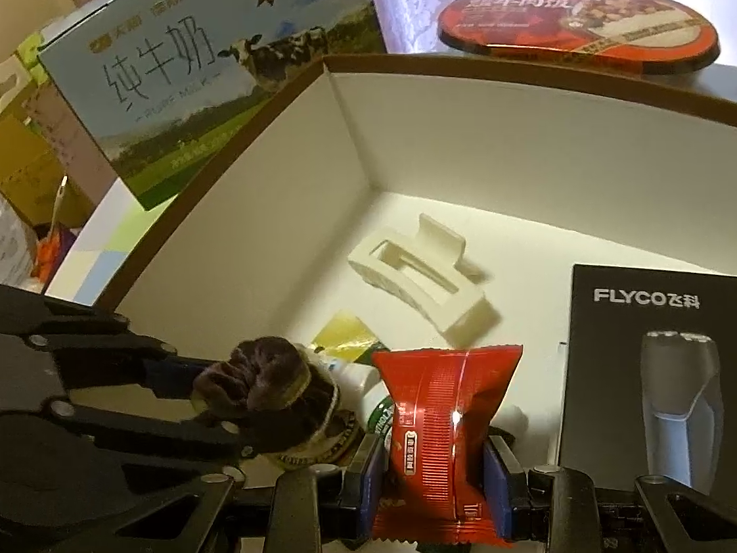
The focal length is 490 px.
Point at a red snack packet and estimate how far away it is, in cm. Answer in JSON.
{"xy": [446, 396], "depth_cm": 13.5}
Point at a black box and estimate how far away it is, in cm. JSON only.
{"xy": [665, 392], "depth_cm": 15.9}
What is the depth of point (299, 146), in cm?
27.1
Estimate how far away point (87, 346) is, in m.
0.15
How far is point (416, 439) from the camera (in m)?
0.13
